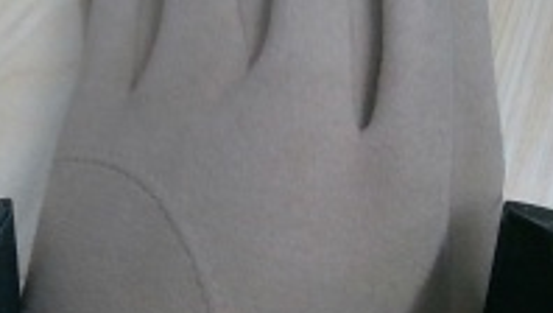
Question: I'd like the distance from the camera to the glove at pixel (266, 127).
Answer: Around 12.5 centimetres.

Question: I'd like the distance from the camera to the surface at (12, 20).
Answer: Around 15.1 centimetres.

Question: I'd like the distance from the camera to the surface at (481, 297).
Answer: Around 11.4 centimetres.

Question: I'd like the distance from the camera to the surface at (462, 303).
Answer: Around 11.2 centimetres.

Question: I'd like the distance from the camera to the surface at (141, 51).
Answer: Around 14.3 centimetres.

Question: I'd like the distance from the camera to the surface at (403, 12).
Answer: Around 15.1 centimetres.

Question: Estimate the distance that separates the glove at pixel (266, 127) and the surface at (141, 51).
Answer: Around 3.9 centimetres.

